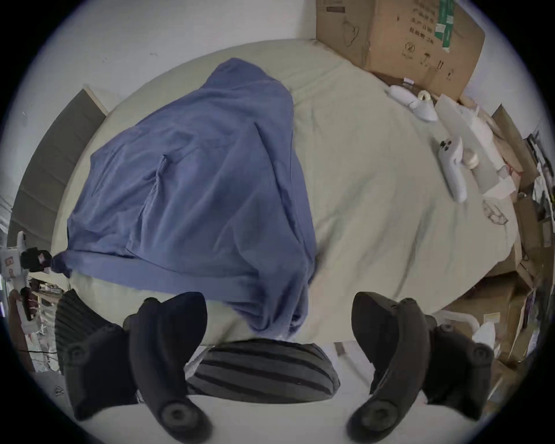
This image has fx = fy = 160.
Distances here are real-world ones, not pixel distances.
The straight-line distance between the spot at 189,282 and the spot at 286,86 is 15.0 in.
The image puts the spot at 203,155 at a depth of 8.0 in.
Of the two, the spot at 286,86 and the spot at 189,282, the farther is the spot at 286,86.
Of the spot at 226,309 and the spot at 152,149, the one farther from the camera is the spot at 152,149.
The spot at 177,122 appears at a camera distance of 9.2 in.
